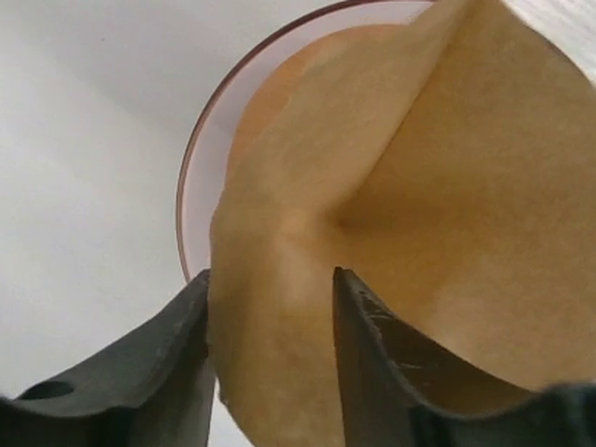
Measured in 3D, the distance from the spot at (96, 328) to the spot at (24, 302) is 56 mm.
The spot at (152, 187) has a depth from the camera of 373 mm.
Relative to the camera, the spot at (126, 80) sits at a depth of 360 mm.
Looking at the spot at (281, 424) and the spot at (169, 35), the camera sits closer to the spot at (281, 424).
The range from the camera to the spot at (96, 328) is 396 mm.
